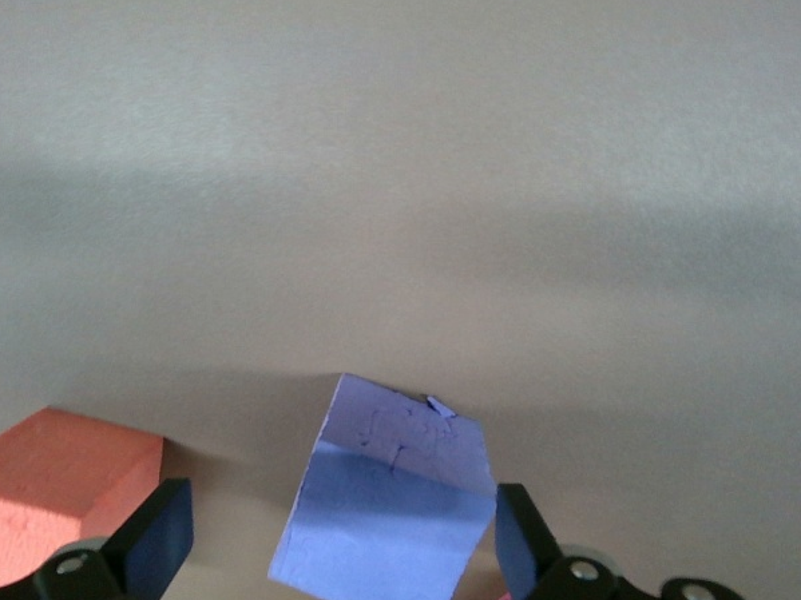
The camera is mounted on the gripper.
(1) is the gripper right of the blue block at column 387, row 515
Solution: No.
